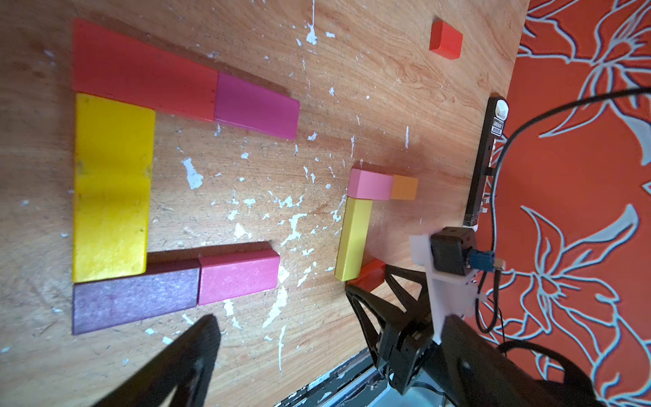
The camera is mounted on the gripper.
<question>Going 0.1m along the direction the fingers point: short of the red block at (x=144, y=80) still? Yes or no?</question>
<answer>no</answer>
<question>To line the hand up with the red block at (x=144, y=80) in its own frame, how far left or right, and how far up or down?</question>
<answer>0.096m left / 0.085m up</answer>
